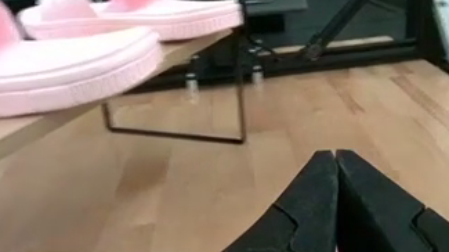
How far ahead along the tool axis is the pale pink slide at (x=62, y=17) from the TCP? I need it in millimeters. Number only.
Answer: 339
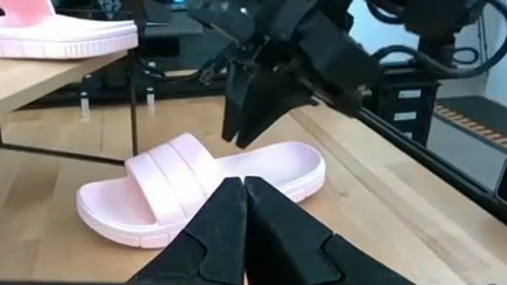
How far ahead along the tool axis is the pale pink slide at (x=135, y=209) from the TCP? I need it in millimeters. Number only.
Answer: 252
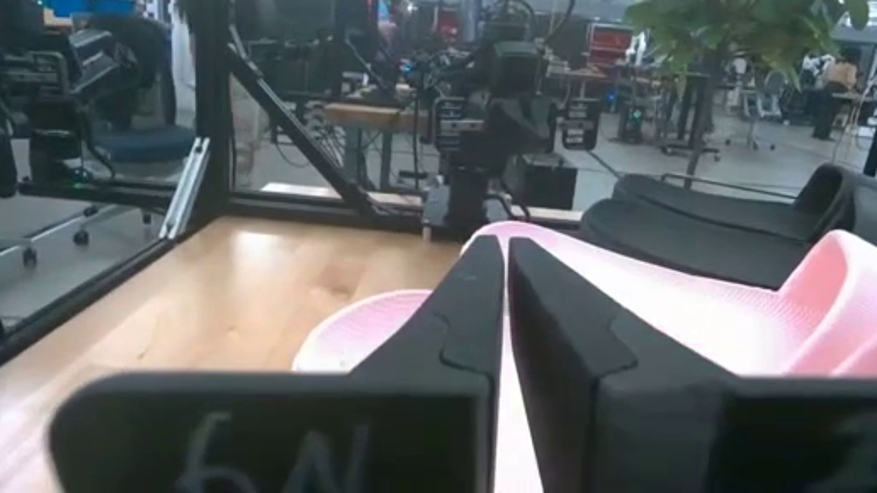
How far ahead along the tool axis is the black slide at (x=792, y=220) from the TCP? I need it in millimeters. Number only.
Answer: 210
